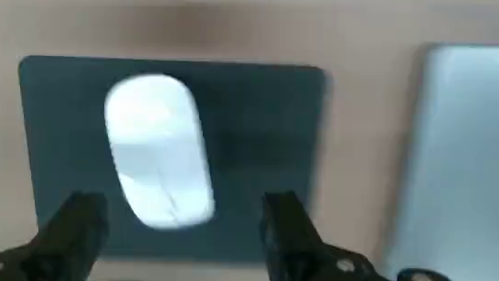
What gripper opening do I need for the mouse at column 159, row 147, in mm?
Close to 58 mm.

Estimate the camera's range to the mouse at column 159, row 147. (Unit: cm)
That's 22.3 cm.

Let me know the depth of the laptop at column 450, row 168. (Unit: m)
0.241 m or so.

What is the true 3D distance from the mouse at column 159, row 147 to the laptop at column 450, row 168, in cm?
Estimated: 19.9 cm.

